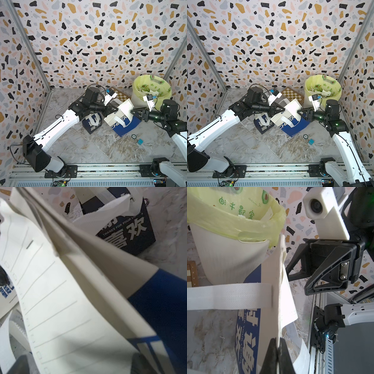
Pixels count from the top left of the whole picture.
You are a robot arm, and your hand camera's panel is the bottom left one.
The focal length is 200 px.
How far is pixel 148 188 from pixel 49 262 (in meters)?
0.600

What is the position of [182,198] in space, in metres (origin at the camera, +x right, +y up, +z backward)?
(0.230, 0.202, -0.512)

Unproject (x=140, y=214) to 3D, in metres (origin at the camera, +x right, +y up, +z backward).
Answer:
(0.101, 0.136, -0.425)

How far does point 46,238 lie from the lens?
0.099 metres

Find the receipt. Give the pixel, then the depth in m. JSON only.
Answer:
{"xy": [62, 321], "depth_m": 0.107}

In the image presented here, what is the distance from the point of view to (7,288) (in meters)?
0.170

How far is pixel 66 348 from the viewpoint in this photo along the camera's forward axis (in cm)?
11.0

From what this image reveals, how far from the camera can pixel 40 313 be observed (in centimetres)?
11.6

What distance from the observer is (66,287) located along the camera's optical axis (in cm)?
10.0

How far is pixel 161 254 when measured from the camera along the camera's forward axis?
1.543 ft

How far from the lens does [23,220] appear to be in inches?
4.20

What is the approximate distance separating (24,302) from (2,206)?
5.7 cm

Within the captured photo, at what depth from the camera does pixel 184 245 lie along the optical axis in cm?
44.8
